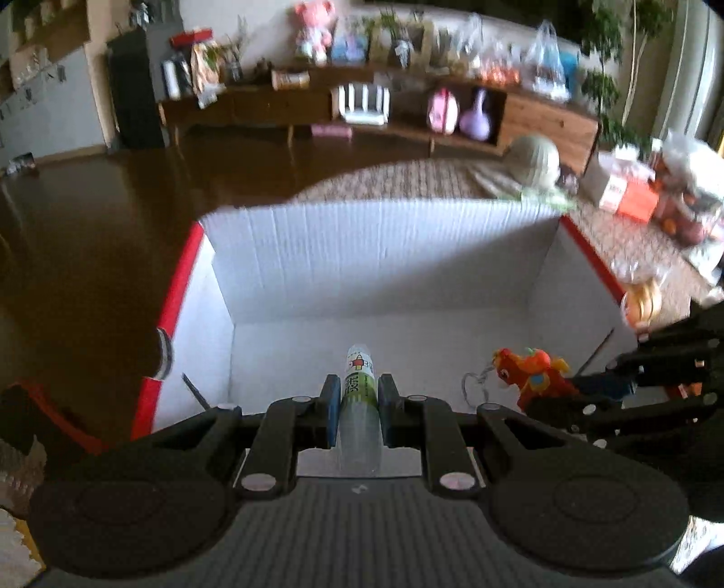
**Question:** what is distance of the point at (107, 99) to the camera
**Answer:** 169 cm

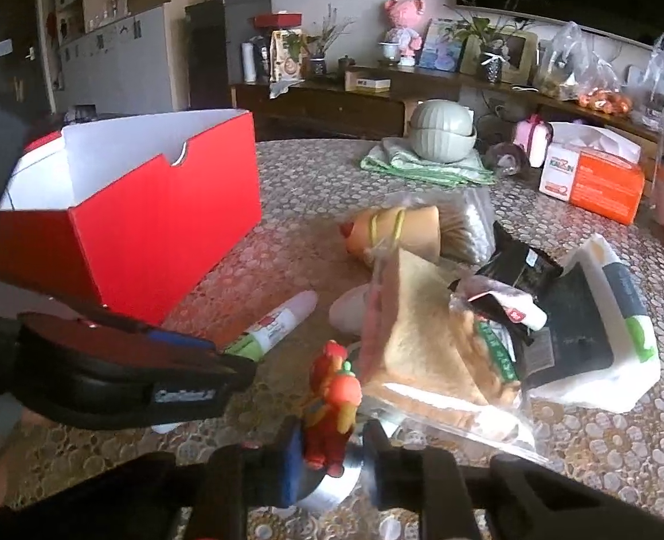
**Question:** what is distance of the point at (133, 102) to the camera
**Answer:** 321 cm

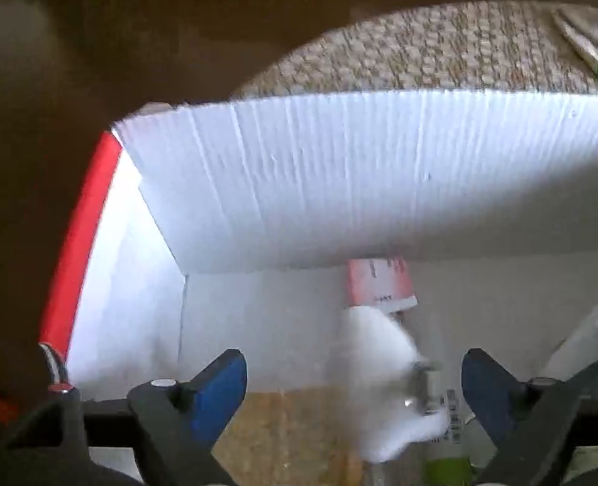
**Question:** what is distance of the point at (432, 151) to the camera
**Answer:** 19 cm

